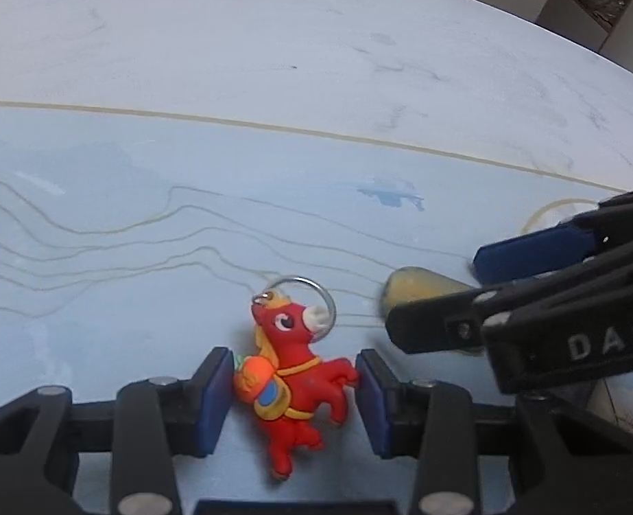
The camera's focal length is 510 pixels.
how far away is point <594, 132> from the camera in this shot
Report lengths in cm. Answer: 39.7
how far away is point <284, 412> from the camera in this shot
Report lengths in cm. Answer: 14.3
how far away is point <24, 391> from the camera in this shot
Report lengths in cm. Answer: 14.1
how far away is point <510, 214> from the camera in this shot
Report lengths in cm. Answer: 27.7
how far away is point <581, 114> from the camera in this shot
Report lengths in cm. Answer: 41.1
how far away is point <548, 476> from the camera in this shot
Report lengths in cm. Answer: 6.4
